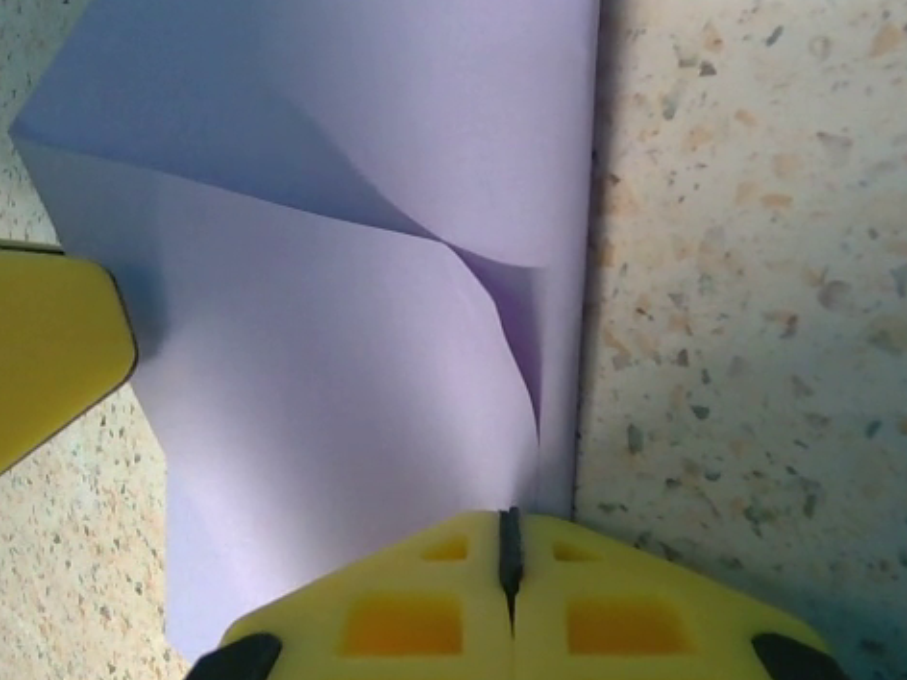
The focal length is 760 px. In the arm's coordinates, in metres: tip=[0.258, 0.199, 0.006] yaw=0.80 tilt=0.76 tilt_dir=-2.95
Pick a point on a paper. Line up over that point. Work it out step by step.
Paper: pixel (306, 121)
Where the gripper would land: (526, 548)
Error right in the image ≈ -0.035 m
Error up in the image ≈ 0.056 m
Image right, in the arm's axes = (cos(yaw), sin(yaw)) = (cos(0.80), sin(0.80)) = (0.697, 0.717)
Image up, in the arm's axes = (-sin(yaw), cos(yaw)) = (-0.717, 0.697)
Move = error right × image right + error up × image up = -0.035 × (0.697, 0.717) + 0.056 × (-0.717, 0.697) = (-0.065, 0.014) m
New position = tip + move = (0.258, 0.199) + (-0.065, 0.014) = (0.193, 0.213) m
Distance to move = √((-0.065)² + 0.014²) = 0.066 m
Lined up to begin with (within 0.02 m)? 0.066 ≥ 0.02, so no
